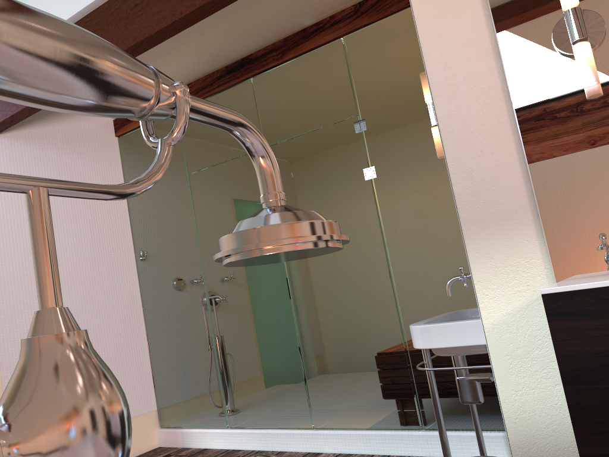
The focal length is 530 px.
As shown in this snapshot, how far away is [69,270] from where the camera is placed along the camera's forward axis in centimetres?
354

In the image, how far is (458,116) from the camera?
1651 millimetres

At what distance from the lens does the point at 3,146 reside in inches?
132

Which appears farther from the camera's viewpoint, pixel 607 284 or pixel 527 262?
pixel 527 262

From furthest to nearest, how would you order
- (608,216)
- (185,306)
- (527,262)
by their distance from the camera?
(185,306), (527,262), (608,216)

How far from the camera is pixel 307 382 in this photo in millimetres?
3199

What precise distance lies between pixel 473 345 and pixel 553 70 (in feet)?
2.91

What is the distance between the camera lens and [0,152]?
3.33 m

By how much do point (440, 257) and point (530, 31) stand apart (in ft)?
4.51

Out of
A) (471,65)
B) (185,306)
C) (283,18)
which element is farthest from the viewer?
(185,306)

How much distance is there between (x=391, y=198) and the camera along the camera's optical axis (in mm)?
2885

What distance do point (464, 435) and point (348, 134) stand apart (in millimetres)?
1738

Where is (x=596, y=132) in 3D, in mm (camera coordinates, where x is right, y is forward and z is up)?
(793, 1430, 316)

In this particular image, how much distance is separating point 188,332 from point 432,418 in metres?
1.79

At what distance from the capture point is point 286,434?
3.27 m

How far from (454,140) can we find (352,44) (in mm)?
1647

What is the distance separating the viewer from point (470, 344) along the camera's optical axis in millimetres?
1781

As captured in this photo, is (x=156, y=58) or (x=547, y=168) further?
(x=156, y=58)

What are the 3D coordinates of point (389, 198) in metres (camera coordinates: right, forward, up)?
(0.46, 2.89, 0.28)

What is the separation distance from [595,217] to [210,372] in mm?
2779

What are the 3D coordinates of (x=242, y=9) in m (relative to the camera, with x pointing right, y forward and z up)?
(-0.35, 2.94, 1.34)

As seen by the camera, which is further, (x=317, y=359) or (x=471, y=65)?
(x=317, y=359)

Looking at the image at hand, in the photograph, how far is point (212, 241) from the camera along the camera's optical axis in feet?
11.8
